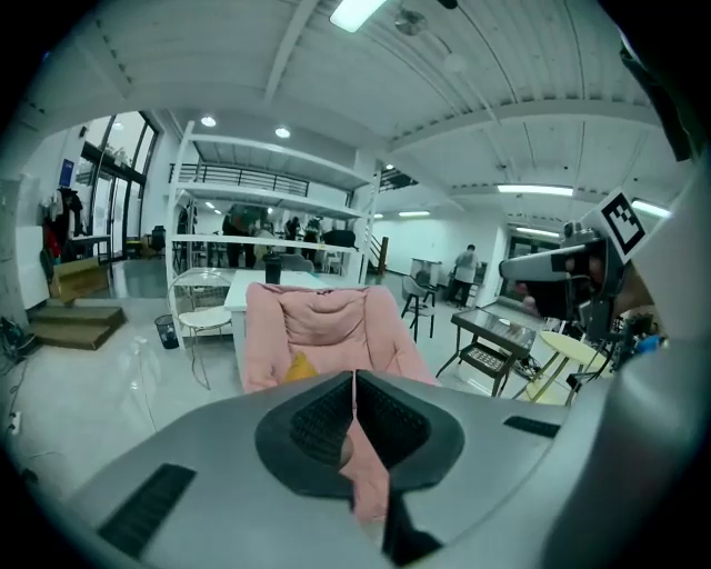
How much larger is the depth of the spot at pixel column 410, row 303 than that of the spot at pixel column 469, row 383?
2.6 feet
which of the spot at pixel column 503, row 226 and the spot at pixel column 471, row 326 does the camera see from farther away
the spot at pixel column 503, row 226
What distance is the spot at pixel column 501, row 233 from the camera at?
12.1 feet
